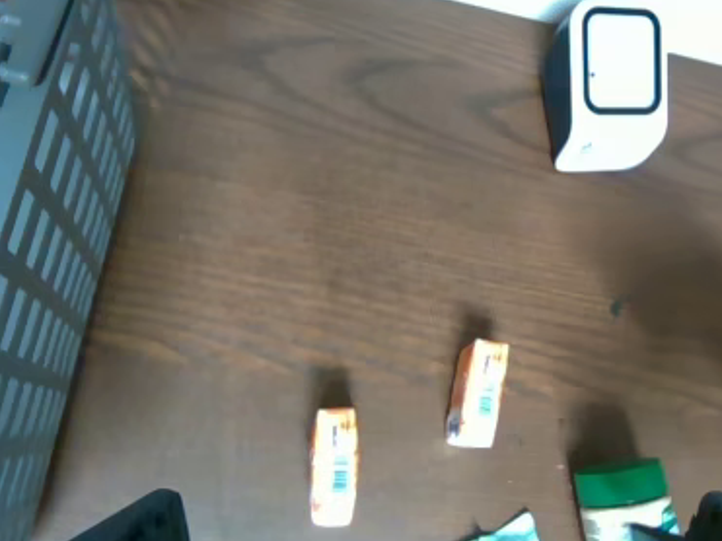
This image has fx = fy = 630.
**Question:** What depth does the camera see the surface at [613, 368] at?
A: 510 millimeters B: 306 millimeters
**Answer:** A: 510 millimeters

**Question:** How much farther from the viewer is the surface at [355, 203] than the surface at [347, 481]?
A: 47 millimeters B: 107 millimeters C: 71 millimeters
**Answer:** B: 107 millimeters

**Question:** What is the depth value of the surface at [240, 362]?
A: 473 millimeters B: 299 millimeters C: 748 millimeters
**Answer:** A: 473 millimeters

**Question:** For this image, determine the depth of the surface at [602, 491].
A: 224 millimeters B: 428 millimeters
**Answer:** B: 428 millimeters

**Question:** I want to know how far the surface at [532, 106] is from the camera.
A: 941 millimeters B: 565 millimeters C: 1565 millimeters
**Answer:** B: 565 millimeters

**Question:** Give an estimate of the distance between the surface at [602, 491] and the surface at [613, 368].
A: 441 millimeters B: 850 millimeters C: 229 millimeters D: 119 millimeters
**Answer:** D: 119 millimeters

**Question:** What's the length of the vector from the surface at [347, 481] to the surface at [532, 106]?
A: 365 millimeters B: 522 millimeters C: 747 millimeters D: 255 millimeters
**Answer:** A: 365 millimeters

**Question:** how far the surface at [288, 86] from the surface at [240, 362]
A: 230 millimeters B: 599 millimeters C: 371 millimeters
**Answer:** A: 230 millimeters

